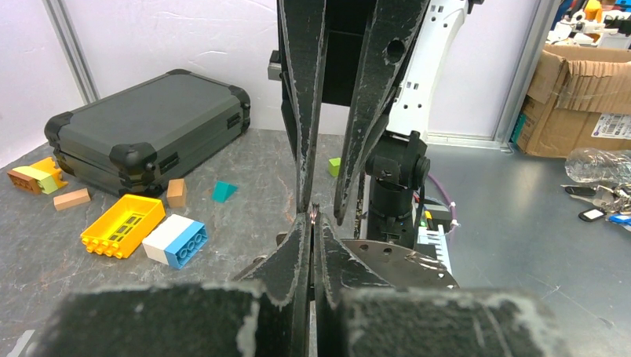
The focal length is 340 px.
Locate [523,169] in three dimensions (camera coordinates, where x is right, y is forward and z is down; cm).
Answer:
(41.4, 66.7, -1.7)

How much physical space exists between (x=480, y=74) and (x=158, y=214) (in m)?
0.67

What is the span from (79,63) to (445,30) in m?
0.85

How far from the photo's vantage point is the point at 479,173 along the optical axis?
0.66m

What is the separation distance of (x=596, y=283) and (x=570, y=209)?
0.17 m

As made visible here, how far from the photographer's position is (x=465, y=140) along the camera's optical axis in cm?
76.5

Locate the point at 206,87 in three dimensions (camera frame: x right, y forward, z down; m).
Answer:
(-0.238, 0.742, -0.199)

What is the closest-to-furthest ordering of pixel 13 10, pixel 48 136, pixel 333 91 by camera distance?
pixel 333 91
pixel 48 136
pixel 13 10

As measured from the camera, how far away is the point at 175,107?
659 millimetres

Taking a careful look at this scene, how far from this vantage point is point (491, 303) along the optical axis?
33 mm

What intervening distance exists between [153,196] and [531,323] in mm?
623

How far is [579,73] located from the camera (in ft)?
1.89

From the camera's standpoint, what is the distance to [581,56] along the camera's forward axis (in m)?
0.67

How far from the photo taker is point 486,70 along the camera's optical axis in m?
0.69

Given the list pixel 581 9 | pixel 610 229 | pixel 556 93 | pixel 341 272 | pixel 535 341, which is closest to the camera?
pixel 535 341

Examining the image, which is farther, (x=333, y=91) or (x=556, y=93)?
(x=556, y=93)

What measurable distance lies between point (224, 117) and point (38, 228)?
14.25 inches

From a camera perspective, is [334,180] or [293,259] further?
[334,180]

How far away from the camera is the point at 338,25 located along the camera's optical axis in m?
0.16

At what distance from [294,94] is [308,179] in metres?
0.04

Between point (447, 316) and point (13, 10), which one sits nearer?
point (447, 316)

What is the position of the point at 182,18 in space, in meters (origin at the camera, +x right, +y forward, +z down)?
(-0.292, 0.742, -0.351)

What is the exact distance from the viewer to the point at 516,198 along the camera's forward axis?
0.59 metres
